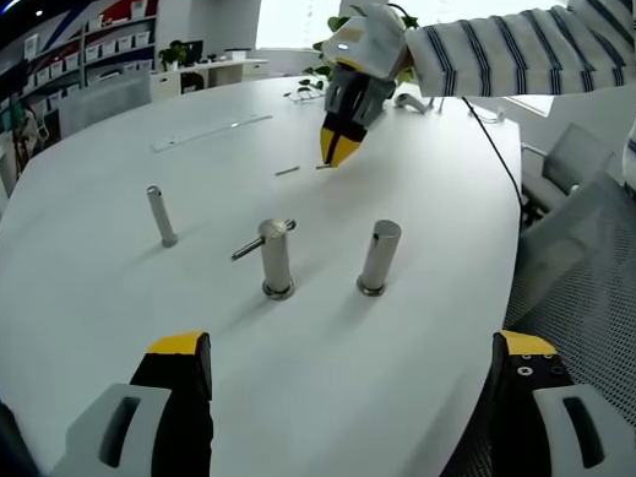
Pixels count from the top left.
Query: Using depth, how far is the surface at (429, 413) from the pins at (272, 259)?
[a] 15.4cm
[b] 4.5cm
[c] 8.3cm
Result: a
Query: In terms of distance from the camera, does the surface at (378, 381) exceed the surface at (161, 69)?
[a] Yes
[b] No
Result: b
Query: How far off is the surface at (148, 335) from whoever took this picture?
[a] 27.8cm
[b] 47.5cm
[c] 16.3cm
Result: c
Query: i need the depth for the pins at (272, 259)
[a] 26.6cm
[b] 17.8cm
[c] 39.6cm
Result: b
